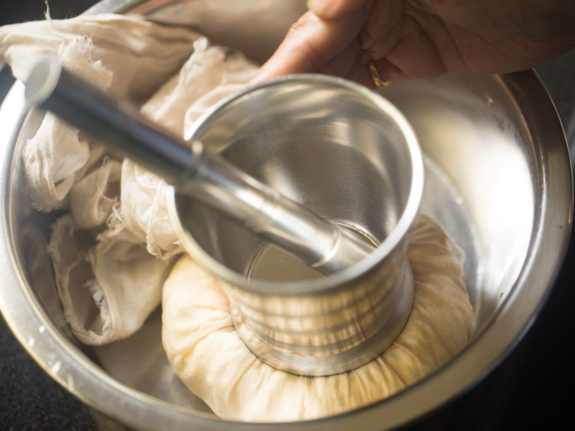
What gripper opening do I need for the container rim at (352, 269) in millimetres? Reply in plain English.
Side to side, the width of the container rim at (352, 269) is about 97 millimeters.

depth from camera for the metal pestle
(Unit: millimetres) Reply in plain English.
Looking through the camera, the metal pestle is about 313 millimeters away.

